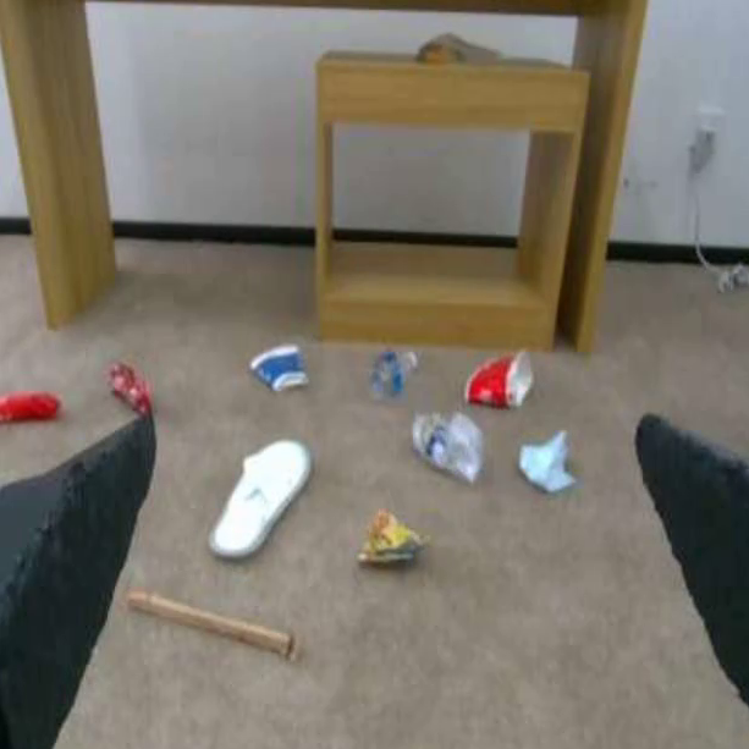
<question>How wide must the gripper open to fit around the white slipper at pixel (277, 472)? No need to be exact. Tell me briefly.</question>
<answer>Just about 9 centimeters.</answer>
